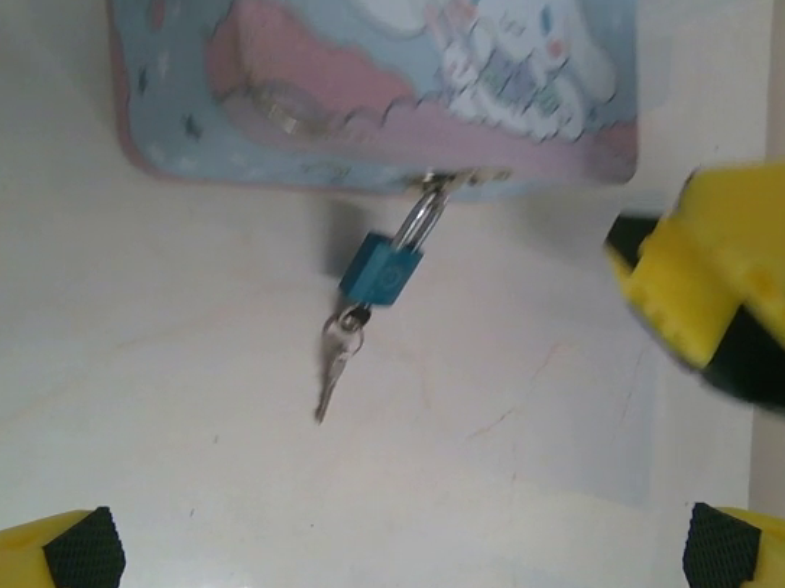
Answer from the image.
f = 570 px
What is the forward (approach-axis) distance from the jaw tips to the padlock @ (380, 270)? [m] No need to be exact.
=> 0.12m
